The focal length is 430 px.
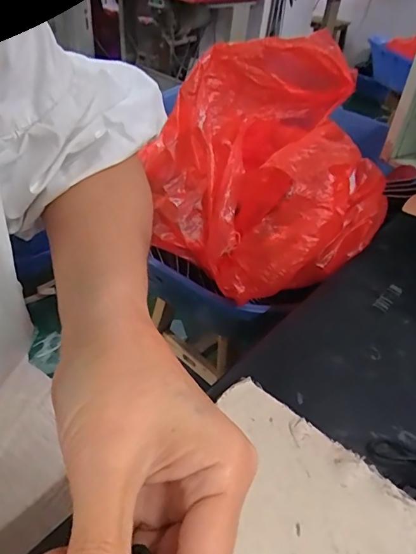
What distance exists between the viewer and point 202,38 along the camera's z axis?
7.794 feet

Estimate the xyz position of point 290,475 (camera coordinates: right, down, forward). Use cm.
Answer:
(4.5, 10.7, 23.1)

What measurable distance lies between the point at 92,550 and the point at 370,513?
0.15 meters

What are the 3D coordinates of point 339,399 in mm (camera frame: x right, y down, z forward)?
(110, 102, 359)

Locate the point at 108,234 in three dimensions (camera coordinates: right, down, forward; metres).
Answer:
(-0.053, -0.023, 0.230)

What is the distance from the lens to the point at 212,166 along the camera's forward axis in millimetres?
470

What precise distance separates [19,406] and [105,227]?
20.2 cm

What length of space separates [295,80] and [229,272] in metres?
0.26

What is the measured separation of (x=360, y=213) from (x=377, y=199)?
0.03 metres

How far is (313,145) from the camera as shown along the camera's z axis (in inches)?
16.48

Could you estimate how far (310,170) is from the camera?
0.40 meters

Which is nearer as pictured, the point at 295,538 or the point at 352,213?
the point at 295,538

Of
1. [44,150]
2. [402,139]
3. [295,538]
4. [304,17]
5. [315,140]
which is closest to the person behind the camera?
[295,538]

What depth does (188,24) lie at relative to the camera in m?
2.16

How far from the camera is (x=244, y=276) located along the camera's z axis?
16.63 inches

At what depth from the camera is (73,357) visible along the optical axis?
6.57 inches

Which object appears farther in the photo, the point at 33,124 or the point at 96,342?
the point at 33,124

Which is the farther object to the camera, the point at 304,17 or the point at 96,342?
the point at 304,17

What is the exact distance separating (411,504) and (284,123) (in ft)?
1.73

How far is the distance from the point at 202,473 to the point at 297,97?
1.566 ft

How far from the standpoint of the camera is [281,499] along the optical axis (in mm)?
220

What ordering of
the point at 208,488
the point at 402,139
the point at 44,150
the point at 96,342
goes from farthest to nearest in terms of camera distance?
the point at 402,139 > the point at 44,150 > the point at 96,342 > the point at 208,488

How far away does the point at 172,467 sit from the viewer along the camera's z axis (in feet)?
0.49
